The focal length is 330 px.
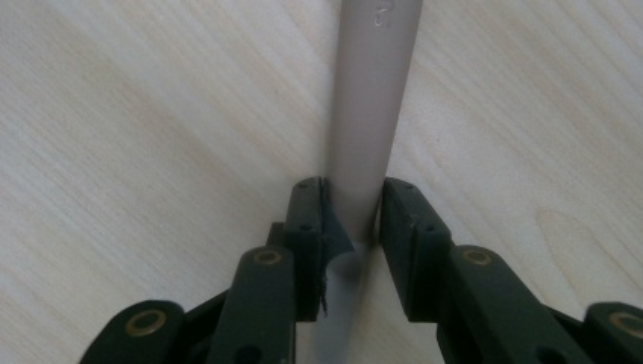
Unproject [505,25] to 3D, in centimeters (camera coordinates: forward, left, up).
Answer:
(11.2, -6.4, 5.4)

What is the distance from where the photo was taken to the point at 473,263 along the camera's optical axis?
0.220 ft

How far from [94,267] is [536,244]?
0.16 m

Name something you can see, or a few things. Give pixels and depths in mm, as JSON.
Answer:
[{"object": "pale handle", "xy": [367, 99], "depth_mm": 86}]

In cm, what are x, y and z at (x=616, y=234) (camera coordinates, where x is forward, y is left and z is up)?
(11.9, -10.7, -1.9)

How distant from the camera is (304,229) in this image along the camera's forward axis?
7.3 cm

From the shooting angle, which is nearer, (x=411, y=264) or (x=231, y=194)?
(x=411, y=264)

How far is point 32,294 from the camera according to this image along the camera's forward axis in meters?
0.12

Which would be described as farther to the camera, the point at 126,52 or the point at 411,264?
the point at 126,52

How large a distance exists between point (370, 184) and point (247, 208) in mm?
47

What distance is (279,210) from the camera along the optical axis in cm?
11.5

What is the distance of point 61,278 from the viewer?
0.12 m

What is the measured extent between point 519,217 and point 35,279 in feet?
0.57

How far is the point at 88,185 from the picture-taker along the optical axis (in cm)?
11.3

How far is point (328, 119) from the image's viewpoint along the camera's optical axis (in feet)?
0.37

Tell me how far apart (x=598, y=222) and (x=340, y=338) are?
0.10 metres

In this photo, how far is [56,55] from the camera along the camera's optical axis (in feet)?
0.36
